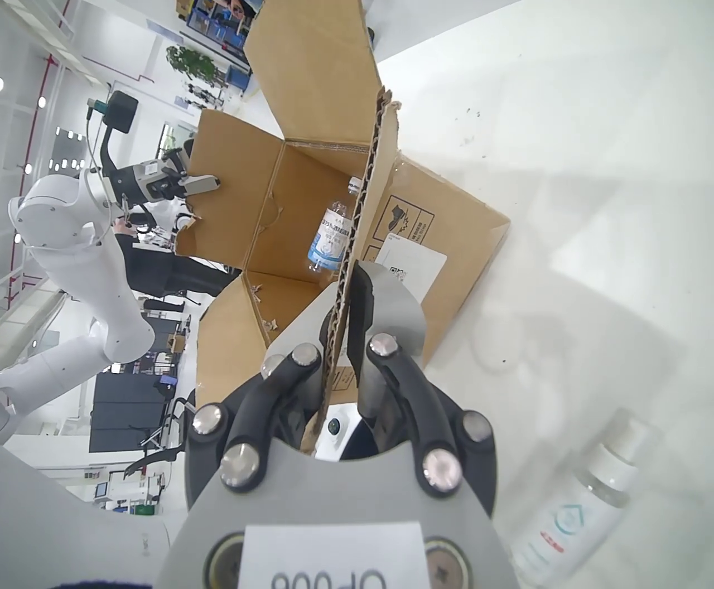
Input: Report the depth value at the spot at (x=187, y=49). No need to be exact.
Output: 197 inches
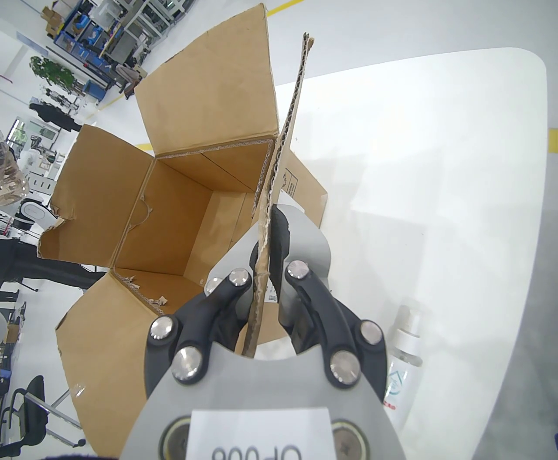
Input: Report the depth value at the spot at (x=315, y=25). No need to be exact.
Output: 60 inches
